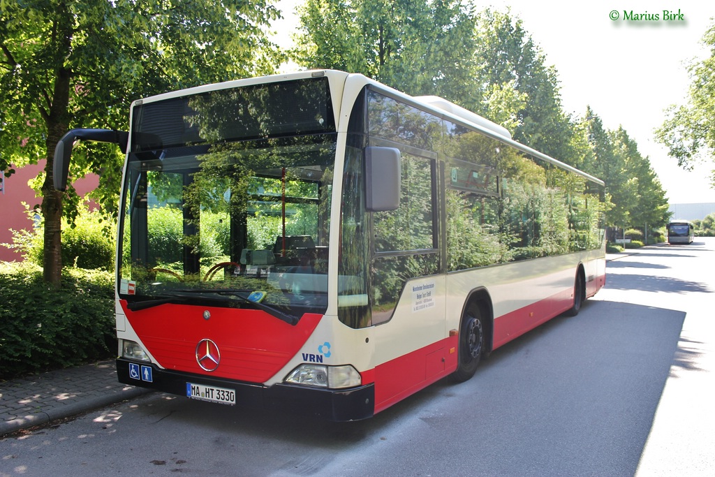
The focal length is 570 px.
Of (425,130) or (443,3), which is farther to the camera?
(443,3)

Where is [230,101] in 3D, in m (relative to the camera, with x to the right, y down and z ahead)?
(-1.03, -1.11, 4.62)

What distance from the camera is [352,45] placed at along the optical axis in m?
13.8

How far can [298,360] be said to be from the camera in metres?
4.22

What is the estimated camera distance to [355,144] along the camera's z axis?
4.26 metres

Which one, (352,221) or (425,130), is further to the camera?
(425,130)

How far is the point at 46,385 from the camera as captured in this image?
234 inches

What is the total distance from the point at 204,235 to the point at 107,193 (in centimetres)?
639

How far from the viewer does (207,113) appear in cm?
471

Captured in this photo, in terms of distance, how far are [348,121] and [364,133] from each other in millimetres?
174

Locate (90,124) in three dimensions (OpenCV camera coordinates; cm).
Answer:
(-446, -190, 956)

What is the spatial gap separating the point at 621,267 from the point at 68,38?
25840 millimetres

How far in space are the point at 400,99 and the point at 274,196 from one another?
4.68 feet

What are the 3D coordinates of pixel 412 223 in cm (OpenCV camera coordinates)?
(48, -13, 505)

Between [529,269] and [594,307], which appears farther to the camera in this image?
[594,307]

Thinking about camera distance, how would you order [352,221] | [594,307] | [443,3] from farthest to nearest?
[443,3] > [594,307] > [352,221]

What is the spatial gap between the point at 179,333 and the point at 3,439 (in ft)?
5.40

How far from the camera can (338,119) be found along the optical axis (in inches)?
166

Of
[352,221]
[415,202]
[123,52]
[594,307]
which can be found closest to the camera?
[352,221]

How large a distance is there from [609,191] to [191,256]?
4111 centimetres

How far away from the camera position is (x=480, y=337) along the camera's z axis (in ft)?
21.8

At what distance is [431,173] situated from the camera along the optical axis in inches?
213

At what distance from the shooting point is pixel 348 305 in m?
4.18
